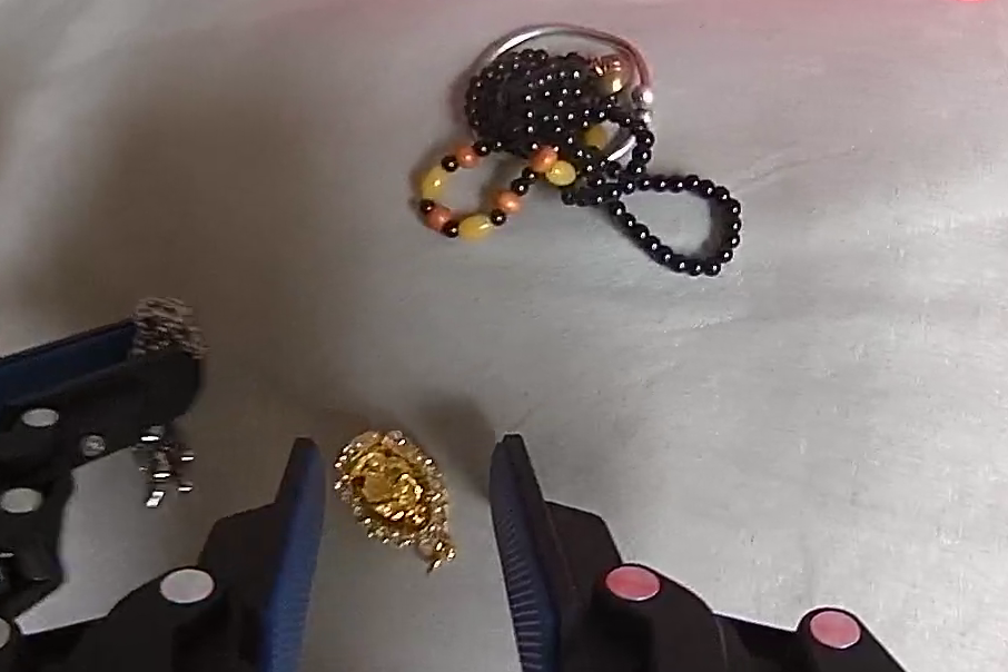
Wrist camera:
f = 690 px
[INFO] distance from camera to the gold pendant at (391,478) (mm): 133
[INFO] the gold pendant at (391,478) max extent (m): 0.031
